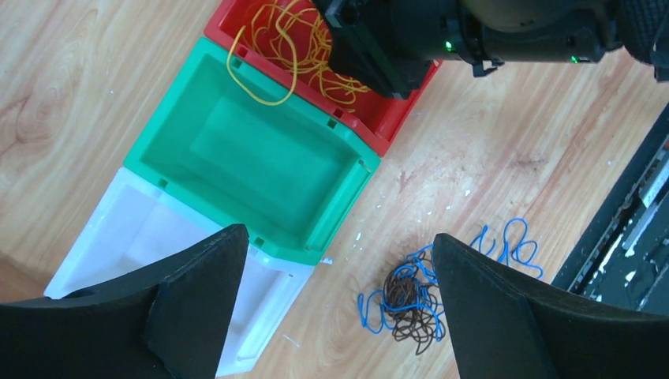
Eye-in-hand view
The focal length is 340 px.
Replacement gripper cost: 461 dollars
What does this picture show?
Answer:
A robot gripper's black fingers are over a wooden surface with red, green and white bins, yellow strands in the red one, and a tangle of blue and black strands beside them.
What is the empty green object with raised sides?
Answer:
It is a plastic bin.
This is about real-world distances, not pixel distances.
How long would a straight line from point (172, 198) to point (412, 122) be?
Answer:
24.0 cm
Say the depth of the green bin @ (236, 150).
Answer:
34.5 cm
how far away is the table @ (489, 158) from the camera in this shot
Answer:
36.5 cm
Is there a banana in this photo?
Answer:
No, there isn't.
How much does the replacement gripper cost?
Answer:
The replacement gripper costs 461 dollars.
Please determine how far apart the green bin @ (236, 150) and the table @ (489, 158) are.
Answer:
26.7 cm
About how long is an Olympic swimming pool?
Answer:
50 metres
